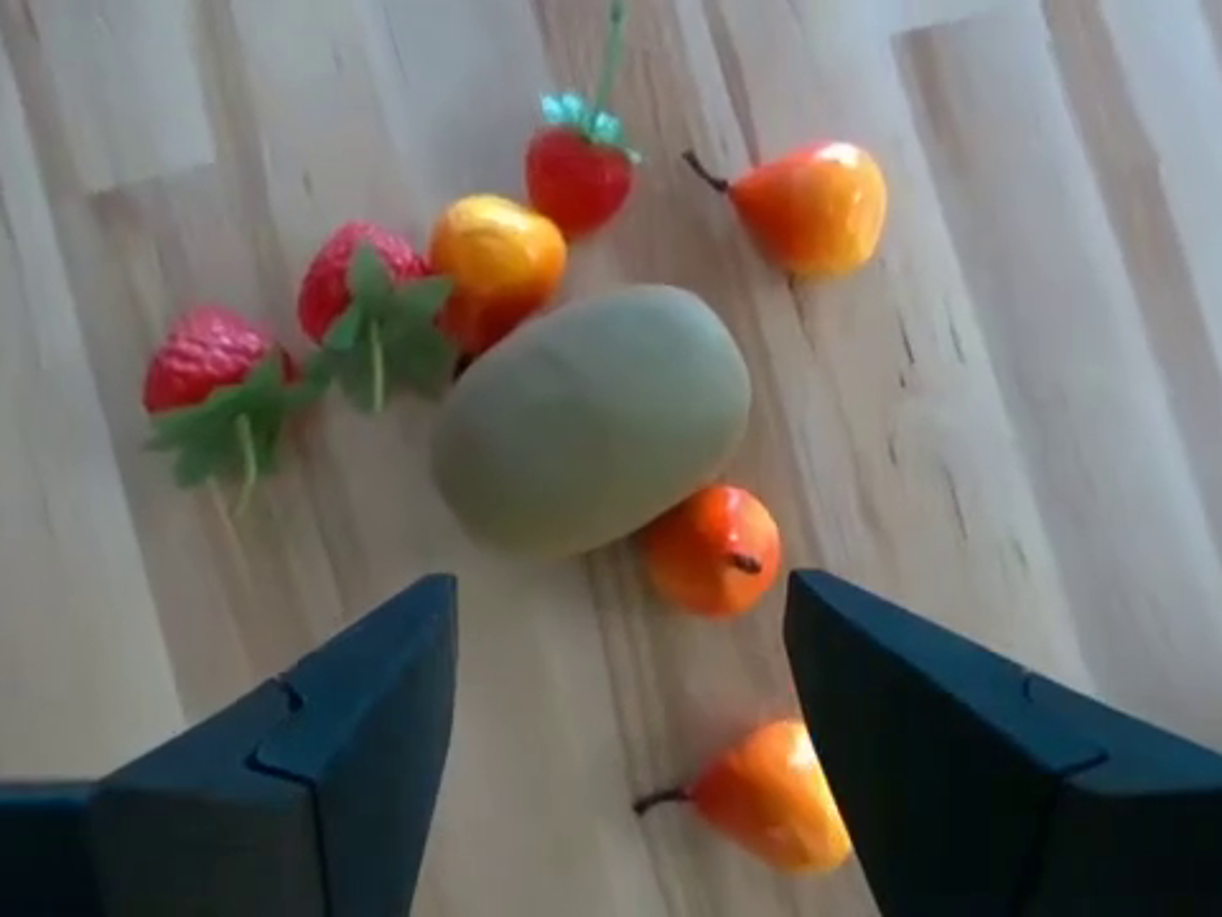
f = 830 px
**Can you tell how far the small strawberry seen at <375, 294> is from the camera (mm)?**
174 millimeters

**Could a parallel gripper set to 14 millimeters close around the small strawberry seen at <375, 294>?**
no

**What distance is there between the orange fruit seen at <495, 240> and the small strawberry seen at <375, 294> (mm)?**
28 millimeters

